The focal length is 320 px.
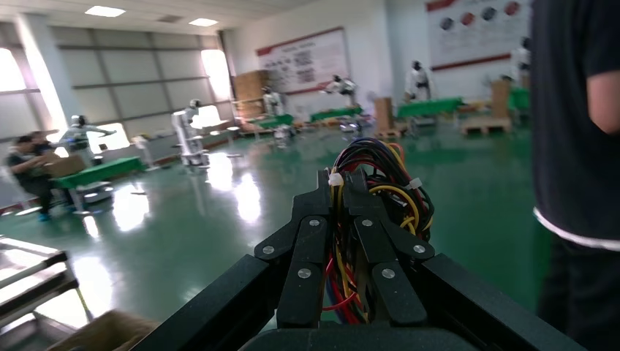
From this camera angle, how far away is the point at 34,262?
115.0 cm

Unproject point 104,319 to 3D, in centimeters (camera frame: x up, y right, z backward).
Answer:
(-27.8, -41.3, -62.7)

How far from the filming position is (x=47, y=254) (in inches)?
47.63

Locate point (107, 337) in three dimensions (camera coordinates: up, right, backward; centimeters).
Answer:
(-31.3, -40.6, -62.4)

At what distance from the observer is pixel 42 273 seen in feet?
3.754

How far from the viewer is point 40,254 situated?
1.212 metres

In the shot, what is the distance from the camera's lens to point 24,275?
1.102 m

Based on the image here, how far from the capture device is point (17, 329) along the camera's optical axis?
1522 mm

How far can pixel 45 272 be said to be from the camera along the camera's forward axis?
45.49 inches

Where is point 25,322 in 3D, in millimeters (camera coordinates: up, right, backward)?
(-708, -1421, -1567)

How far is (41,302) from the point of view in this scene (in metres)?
1.104

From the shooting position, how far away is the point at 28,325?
5.046 ft
